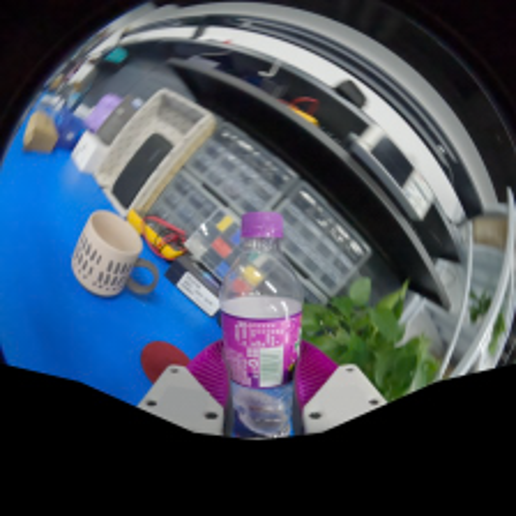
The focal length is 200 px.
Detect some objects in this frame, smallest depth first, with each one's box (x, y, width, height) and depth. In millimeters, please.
beige mug: [71, 210, 88, 87], 203 mm
red round coaster: [141, 341, 48, 41], 222 mm
green leafy plant: [302, 276, 138, 125], 377 mm
yellow multimeter: [127, 210, 57, 50], 424 mm

